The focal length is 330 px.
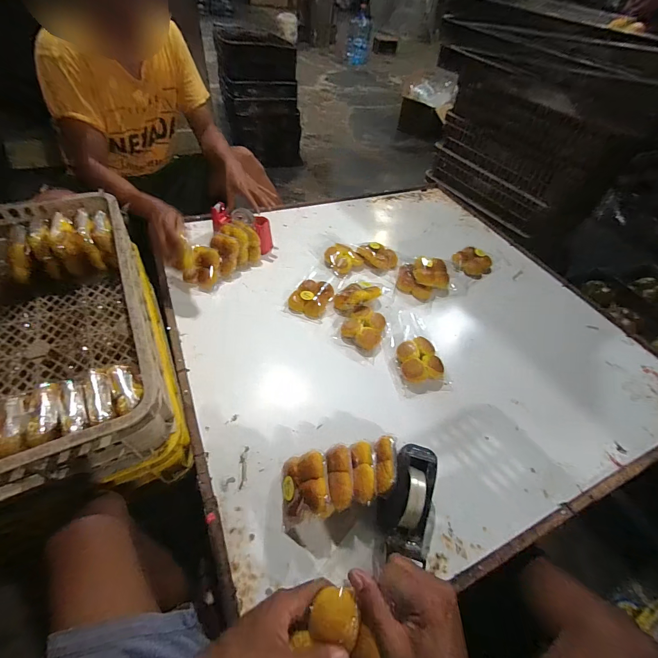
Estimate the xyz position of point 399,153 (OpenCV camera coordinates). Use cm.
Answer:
(45.5, -113.2, 211.6)

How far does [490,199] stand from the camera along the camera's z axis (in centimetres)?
134.8

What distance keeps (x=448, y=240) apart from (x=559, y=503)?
0.883 m

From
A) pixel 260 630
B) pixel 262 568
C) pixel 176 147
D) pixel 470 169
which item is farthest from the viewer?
pixel 470 169

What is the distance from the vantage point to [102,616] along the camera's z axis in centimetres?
40.8

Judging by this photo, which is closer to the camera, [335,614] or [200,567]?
[335,614]

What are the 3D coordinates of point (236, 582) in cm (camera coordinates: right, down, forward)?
(-15.1, 41.5, 53.9)

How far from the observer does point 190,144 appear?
1.134m

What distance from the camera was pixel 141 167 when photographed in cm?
106.3

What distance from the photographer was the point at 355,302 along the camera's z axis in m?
0.884

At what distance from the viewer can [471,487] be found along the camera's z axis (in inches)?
26.14

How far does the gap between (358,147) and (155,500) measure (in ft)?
7.448

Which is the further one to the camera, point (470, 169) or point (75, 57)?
point (470, 169)

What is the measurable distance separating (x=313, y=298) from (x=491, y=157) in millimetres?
983

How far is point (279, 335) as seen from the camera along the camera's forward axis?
0.881 meters

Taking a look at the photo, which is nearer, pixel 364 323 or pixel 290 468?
pixel 290 468

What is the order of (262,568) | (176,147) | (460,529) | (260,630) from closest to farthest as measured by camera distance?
(260,630), (262,568), (460,529), (176,147)

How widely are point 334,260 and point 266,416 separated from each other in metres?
0.535

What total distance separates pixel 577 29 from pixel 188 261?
1366 mm

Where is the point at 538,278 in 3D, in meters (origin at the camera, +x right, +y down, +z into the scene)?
(0.669, -0.162, 1.052)

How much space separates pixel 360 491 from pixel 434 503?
172mm

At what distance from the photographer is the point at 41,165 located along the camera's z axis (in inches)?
62.16

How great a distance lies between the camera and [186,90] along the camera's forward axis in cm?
102.9
